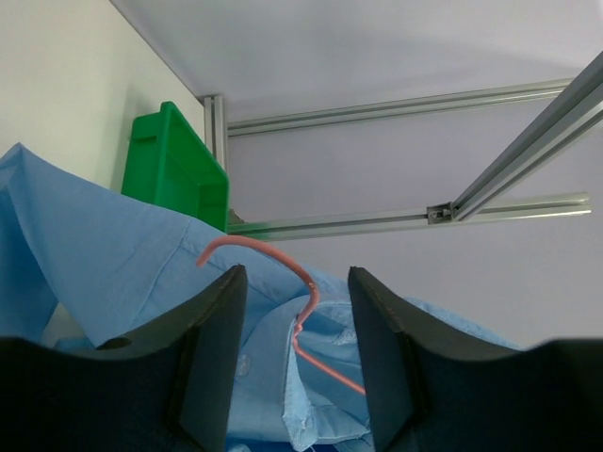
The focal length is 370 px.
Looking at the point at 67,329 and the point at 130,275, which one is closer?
the point at 130,275

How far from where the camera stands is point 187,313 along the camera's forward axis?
0.095 metres

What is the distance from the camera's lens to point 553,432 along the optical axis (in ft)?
0.116

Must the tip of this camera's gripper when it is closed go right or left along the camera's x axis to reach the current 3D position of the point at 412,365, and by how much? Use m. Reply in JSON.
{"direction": "right", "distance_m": 0.022}

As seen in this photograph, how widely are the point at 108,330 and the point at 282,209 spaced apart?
2.201 feet

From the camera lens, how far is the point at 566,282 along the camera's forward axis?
749 millimetres

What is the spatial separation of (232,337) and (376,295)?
4.8cm

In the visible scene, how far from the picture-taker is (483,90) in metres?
0.838

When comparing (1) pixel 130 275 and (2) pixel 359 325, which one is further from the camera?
(1) pixel 130 275

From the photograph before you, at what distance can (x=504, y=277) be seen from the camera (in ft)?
2.521

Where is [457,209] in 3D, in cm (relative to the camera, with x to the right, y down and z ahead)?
(27.1, -3.5, 64.1)

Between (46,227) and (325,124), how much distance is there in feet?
2.460

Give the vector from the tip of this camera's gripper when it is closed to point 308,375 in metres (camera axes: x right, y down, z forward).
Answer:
(0.005, 0.070, 0.075)

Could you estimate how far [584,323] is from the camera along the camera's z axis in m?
0.729

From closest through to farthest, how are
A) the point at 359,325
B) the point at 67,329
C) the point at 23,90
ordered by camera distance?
the point at 359,325, the point at 23,90, the point at 67,329

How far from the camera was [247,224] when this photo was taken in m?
0.755

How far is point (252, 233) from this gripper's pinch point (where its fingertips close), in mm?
610

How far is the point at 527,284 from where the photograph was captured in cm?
75.9

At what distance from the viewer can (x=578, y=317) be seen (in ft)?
2.403

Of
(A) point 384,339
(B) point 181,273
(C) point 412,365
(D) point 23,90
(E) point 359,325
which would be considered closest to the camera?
(C) point 412,365

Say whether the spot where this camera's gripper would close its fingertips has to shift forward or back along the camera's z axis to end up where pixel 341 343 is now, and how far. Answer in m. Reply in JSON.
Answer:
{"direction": "forward", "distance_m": 0.059}

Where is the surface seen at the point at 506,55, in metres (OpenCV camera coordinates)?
(0.397, -0.341, 0.709)

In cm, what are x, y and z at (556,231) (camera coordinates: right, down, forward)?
(53.7, 0.4, 77.1)

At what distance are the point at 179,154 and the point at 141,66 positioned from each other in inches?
5.74

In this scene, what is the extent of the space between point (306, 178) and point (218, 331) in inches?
31.78

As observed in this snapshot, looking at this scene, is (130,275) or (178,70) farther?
(178,70)

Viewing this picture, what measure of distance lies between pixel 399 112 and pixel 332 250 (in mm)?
367
